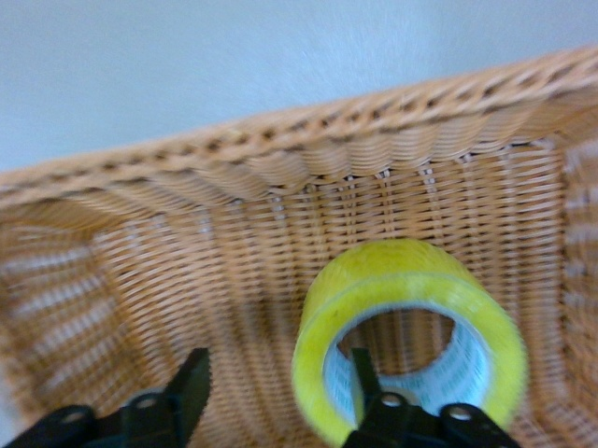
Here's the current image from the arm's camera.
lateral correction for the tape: right
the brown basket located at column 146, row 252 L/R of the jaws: left
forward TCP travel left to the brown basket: 62 mm
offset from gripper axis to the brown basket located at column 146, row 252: left: 86 mm, up: 42 mm
